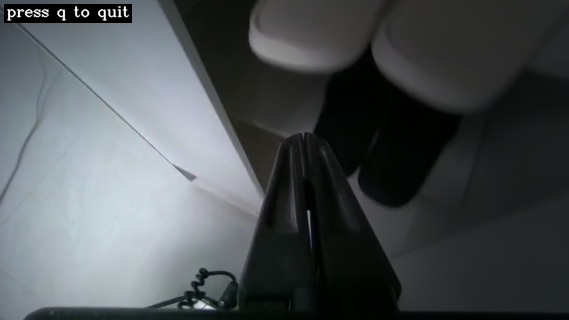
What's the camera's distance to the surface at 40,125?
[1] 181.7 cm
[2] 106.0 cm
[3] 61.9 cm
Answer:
2
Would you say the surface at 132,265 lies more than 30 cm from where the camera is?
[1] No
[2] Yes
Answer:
2
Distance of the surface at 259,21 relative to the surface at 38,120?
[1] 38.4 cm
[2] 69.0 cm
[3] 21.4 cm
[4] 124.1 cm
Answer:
4
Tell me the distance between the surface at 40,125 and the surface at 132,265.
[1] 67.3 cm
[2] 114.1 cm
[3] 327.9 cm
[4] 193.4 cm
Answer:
1
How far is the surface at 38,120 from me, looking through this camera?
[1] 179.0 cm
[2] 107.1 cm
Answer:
2
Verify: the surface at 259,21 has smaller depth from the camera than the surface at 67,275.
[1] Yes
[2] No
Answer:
1
